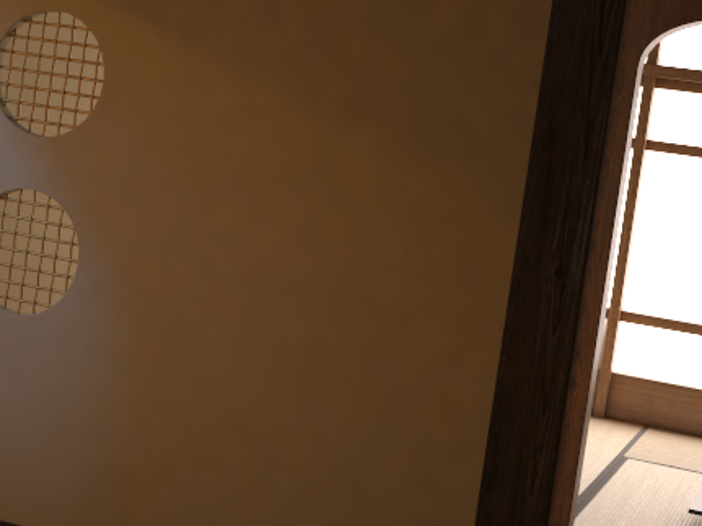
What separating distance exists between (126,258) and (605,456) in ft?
11.3

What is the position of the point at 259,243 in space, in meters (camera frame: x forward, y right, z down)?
(4.53, -0.29, -0.06)

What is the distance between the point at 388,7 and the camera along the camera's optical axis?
4.36 m

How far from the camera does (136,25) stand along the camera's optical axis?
4.65 m

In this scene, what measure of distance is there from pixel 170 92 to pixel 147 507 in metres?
1.33

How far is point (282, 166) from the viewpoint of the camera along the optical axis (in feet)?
14.8

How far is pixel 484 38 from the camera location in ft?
14.0

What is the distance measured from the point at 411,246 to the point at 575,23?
0.83 m

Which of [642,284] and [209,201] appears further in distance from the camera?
[642,284]

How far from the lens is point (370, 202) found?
4410 millimetres

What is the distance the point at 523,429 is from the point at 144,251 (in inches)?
53.0

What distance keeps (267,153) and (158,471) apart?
3.55ft

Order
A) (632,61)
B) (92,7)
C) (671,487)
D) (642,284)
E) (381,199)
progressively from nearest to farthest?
1. (632,61)
2. (381,199)
3. (92,7)
4. (671,487)
5. (642,284)

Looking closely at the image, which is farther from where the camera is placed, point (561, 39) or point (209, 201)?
point (209, 201)

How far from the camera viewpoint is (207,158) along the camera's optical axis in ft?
15.0

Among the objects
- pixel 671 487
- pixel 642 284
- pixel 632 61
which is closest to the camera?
pixel 632 61

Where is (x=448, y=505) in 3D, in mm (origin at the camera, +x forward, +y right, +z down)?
(4365, 293, 723)

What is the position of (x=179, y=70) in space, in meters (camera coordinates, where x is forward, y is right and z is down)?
(4.60, -0.55, -0.62)

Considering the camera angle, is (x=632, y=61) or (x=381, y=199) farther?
(x=381, y=199)

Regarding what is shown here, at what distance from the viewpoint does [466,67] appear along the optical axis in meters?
4.29

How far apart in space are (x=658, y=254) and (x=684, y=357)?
2.92 feet

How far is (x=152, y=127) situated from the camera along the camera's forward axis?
4.64 metres

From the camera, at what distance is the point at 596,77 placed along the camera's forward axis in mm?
4155
